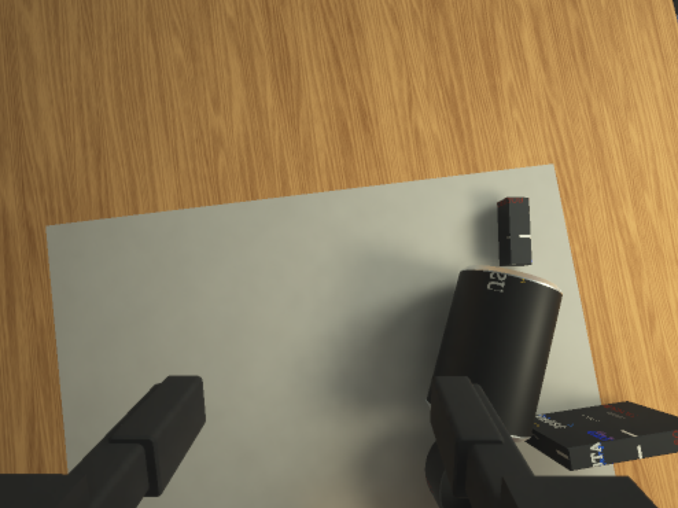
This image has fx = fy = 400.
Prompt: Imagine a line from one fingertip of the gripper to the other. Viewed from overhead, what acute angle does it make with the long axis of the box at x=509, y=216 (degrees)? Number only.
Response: 90

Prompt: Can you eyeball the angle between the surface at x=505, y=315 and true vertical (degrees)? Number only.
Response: 69

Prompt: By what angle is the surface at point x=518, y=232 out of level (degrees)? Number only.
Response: 0

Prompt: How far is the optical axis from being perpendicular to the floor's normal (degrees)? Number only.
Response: 82

